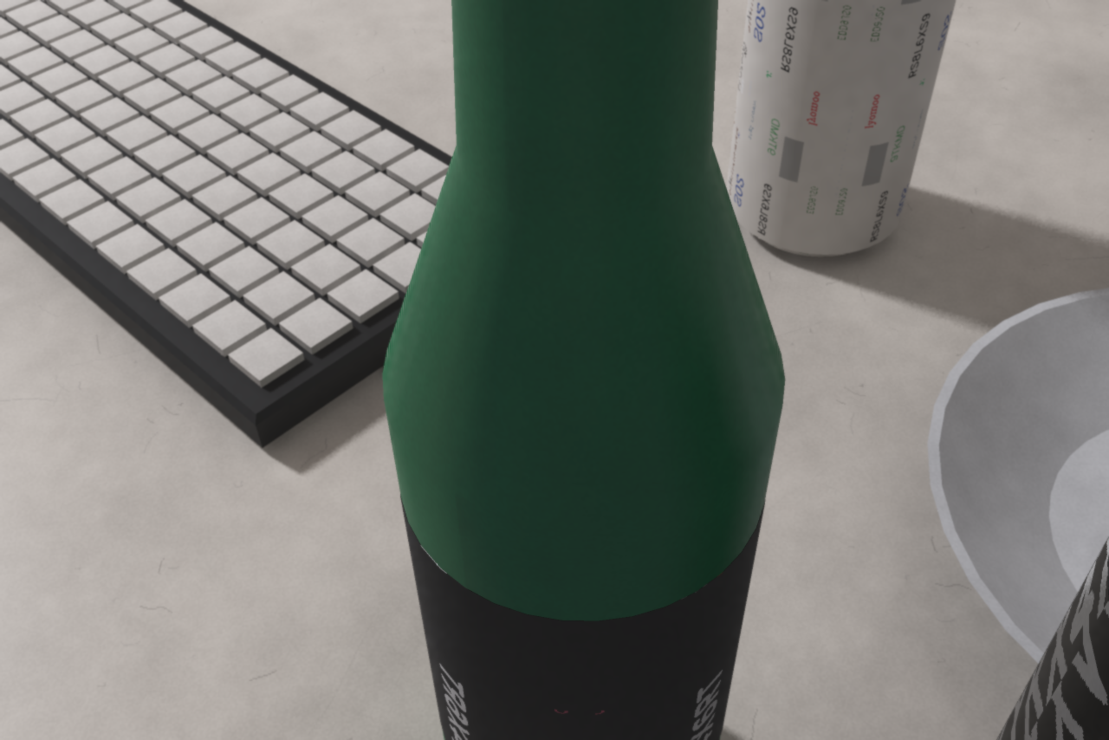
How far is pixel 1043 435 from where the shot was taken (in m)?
0.332

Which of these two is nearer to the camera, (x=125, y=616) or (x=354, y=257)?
(x=125, y=616)

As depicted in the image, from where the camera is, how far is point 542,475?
5.85 inches

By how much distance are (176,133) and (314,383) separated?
149mm

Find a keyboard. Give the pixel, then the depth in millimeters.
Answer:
(211, 198), 402 millimeters

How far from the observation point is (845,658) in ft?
0.957

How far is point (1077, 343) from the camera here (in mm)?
345

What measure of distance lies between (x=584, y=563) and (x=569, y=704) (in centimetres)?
3.9

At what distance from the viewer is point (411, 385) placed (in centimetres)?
15.8

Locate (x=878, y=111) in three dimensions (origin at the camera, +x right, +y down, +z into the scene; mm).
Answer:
(100, -80, 354)

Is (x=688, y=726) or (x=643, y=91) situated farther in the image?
(x=688, y=726)

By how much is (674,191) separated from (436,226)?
3.3 cm

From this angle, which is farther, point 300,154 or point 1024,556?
point 300,154

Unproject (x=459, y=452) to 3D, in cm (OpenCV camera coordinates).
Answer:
(-1.3, 1.1, 15.3)

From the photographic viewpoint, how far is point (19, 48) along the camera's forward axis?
0.477 metres

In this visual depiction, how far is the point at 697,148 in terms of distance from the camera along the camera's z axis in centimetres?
13.4

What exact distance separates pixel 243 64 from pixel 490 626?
353mm

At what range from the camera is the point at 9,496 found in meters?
0.332
